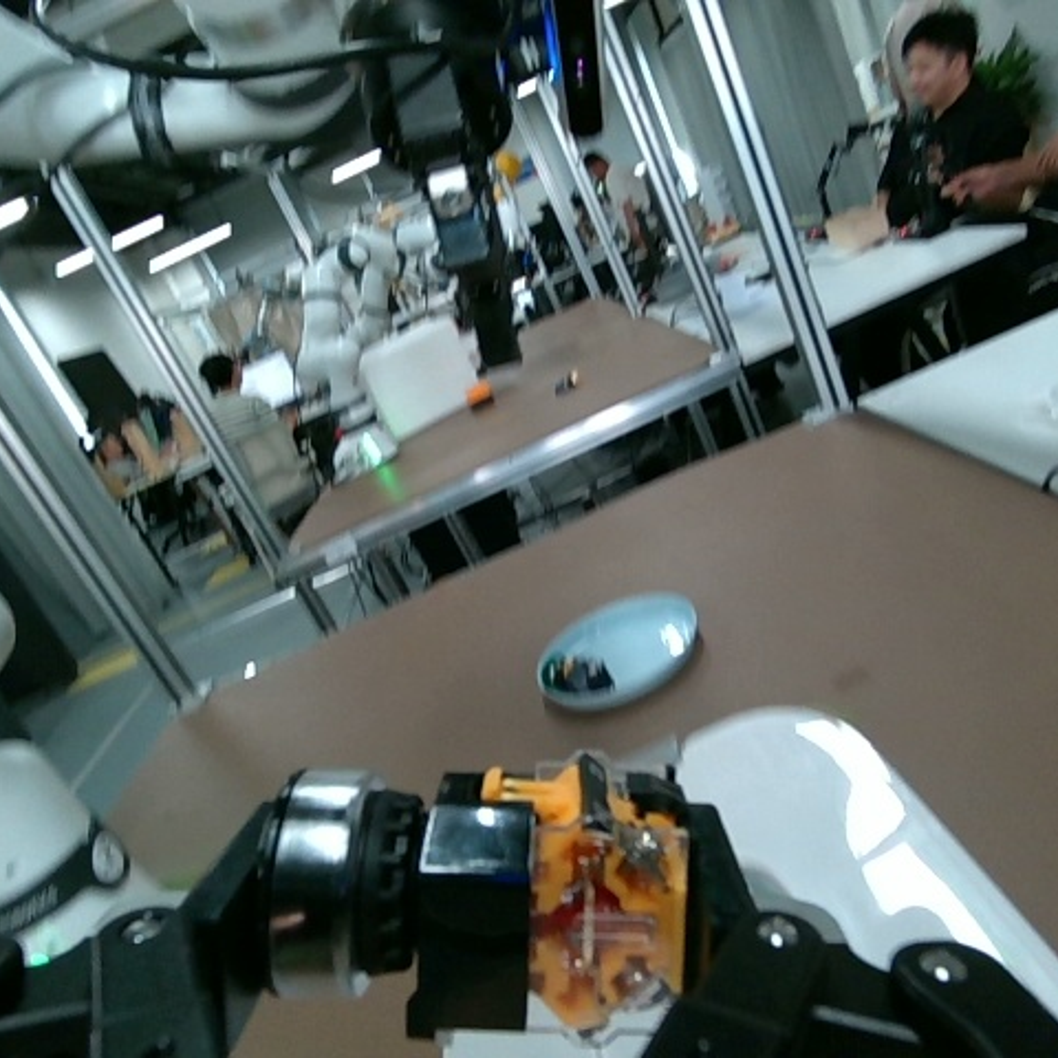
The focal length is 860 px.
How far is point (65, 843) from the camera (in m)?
0.723
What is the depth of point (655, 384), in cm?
205.5
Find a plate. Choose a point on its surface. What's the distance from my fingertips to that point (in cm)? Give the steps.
Where the fingertips would meet: pixel (493, 842), depth ≈ 16.4 cm
Plate: pixel (640, 638), depth ≈ 93.1 cm
Ahead = object depth − fingertip depth = 93.1 − 16.4 = 76.7 cm
Right of the fingertips ≈ 10.9 cm
Down from the fingertips ≈ 5.5 cm
Total distance = √(ahead² + right² + down²) = √(76.7² + 10.9² + 5.5²) = 77.7 cm
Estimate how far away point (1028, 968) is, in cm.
29.5
